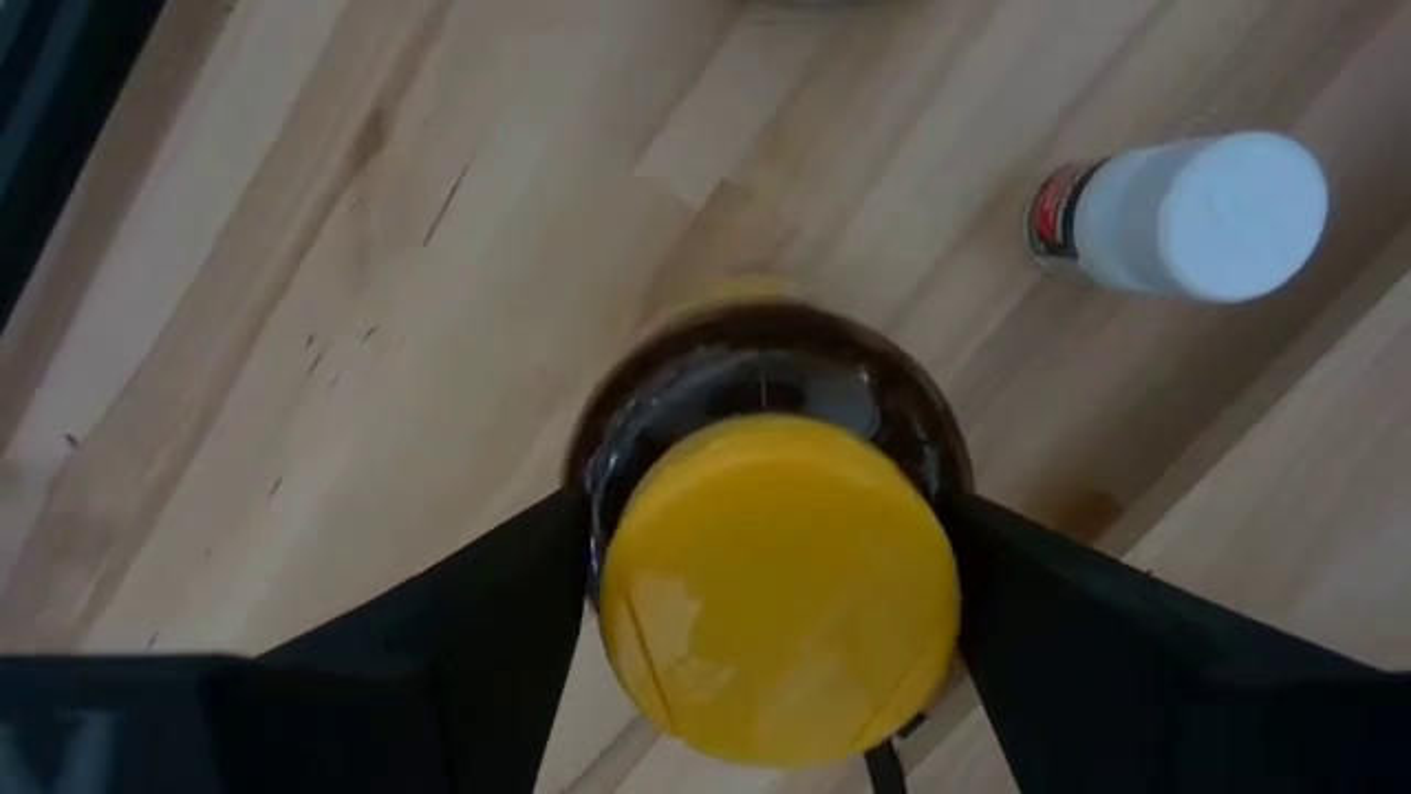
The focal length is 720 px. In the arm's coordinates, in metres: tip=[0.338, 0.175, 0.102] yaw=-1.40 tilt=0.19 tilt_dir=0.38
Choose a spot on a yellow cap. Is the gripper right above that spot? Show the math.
Yellow cap: pixel (781, 587)
Going straight down, the gripper lands at: (776, 528)
Error right in the image ≈ 0.000 m
Error up in the image ≈ 0.003 m
Image right, in the arm's axes = (cos(yaw), sin(yaw)) = (cos(-1.40), sin(-1.40)) = (0.170, -0.985)
Image up, in the arm's axes = (-sin(yaw), cos(yaw)) = (0.985, 0.170)
Move = error right × image right + error up × image up = 0.000 × (0.170, -0.985) + 0.003 × (0.985, 0.170) = (0.003, 0.001) m
Goal = tip + move = (0.338, 0.175) + (0.003, 0.001) = (0.341, 0.176) m
Distance to move = √(0.003² + 0.001²) = 0.003 m
Lined up (within 0.02 m)? 0.003 < 0.02, so yes
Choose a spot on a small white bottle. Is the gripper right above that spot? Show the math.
Small white bottle: pixel (1187, 219)
Going straight down, the gripper lands at: (776, 528)
Error right in the image ≈ 0.084 m
Error up in the image ≈ 0.050 m
Image right, in the arm's axes = (cos(yaw), sin(yaw)) = (cos(-1.40), sin(-1.40)) = (0.170, -0.985)
Image up, in the arm's axes = (-sin(yaw), cos(yaw)) = (0.985, 0.170)
Move = error right × image right + error up × image up = 0.084 × (0.170, -0.985) + 0.050 × (0.985, 0.170) = (0.064, -0.074) m
Goal = tip + move = (0.338, 0.175) + (0.064, -0.074) = (0.402, 0.101) m
Distance to move = √(0.064² + (-0.074)²) = 0.098 m
Lined up (within 0.02 m)? 0.098 ≥ 0.02, so no
